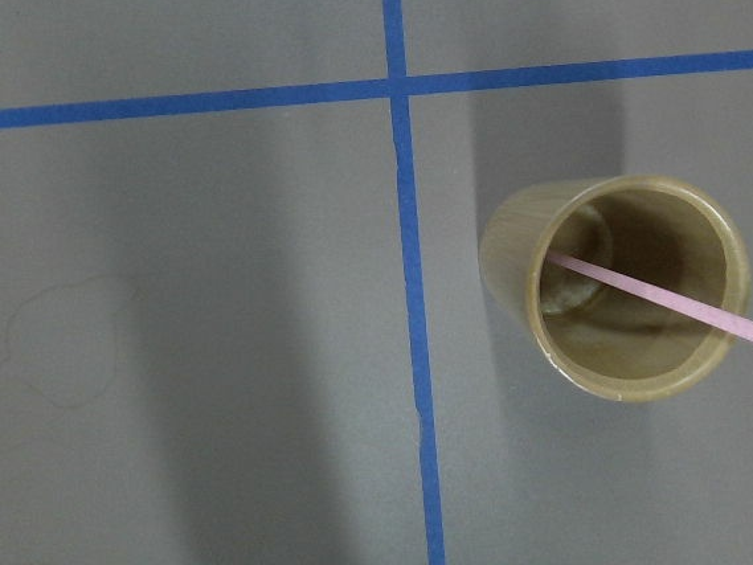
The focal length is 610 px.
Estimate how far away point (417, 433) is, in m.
0.35
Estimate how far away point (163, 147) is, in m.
0.33
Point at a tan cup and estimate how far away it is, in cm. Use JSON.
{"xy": [518, 248], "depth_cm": 23.8}
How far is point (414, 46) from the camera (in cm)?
32.6
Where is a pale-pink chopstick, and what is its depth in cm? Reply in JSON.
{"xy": [713, 316], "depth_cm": 21.8}
